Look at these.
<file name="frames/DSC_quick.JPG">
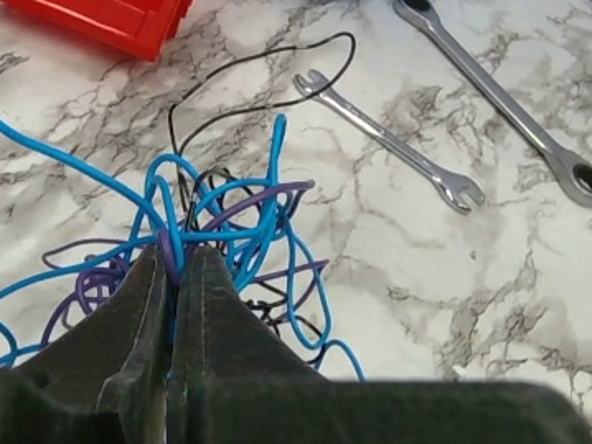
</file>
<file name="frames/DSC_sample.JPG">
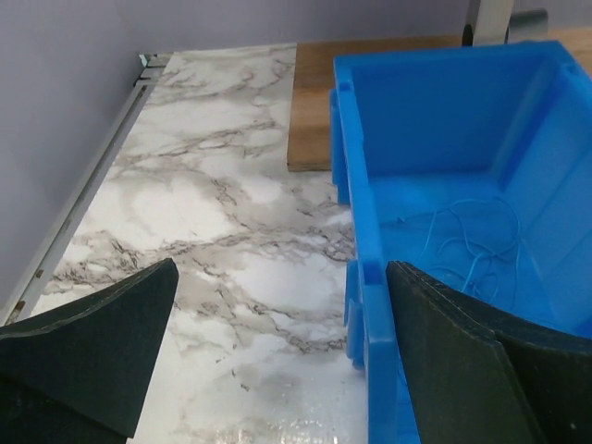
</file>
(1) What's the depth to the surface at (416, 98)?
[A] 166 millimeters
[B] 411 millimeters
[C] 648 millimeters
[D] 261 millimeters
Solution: [D]
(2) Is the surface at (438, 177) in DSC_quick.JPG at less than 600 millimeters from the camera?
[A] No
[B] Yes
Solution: [B]
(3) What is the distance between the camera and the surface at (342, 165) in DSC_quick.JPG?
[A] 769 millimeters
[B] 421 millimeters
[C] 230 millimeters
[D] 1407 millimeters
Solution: [B]
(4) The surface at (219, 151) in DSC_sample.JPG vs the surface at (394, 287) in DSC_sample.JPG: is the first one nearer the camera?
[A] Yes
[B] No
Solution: [B]
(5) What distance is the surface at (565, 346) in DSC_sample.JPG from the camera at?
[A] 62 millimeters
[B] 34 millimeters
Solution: [A]
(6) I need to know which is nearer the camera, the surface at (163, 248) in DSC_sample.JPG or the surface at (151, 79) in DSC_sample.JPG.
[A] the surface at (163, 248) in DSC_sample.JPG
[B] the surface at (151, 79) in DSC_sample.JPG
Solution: [A]
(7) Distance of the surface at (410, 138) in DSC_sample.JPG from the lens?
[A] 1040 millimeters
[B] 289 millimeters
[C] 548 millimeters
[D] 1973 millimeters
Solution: [B]
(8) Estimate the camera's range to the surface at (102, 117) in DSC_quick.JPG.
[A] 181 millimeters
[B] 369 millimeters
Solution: [B]
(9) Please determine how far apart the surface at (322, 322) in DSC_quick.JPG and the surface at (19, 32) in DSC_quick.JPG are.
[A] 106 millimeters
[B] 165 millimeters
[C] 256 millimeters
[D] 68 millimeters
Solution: [C]
